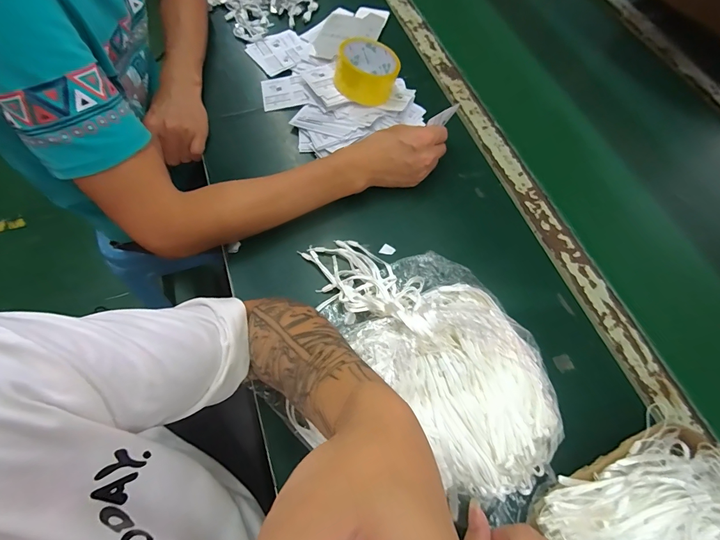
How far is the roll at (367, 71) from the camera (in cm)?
56.6
